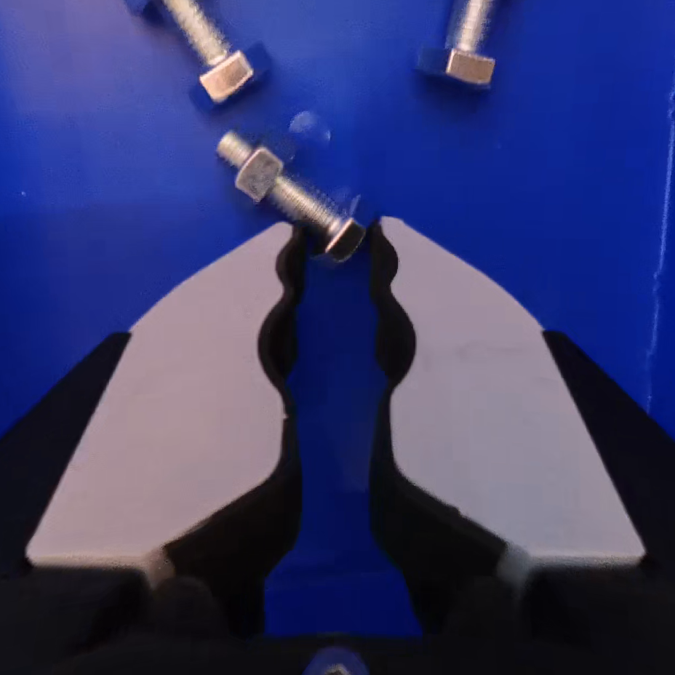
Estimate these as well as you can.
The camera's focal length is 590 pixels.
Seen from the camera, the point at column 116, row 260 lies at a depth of 14.1 cm.
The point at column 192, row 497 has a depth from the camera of 7.1 cm.
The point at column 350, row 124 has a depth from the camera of 13.5 cm.
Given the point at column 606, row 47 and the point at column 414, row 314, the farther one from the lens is the point at column 606, row 47.
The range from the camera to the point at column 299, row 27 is 12.5 cm.
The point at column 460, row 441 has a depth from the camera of 7.7 cm.
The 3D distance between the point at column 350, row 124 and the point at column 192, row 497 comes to 9.7 cm.
